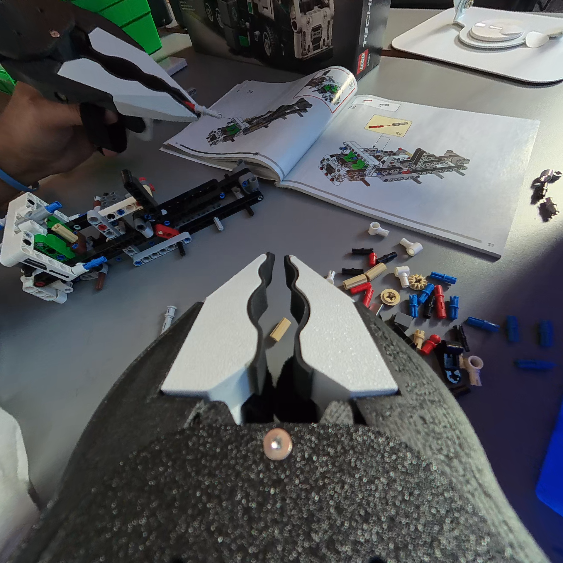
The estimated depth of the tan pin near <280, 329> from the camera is 16.3 cm.
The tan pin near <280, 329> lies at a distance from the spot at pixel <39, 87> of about 26.3 cm.
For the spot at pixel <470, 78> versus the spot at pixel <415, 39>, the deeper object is the spot at pixel <415, 39>.
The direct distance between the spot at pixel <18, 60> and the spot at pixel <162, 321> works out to 22.3 cm.
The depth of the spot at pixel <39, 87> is 18.3 cm.
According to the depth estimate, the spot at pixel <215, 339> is 7.9 cm from the camera.
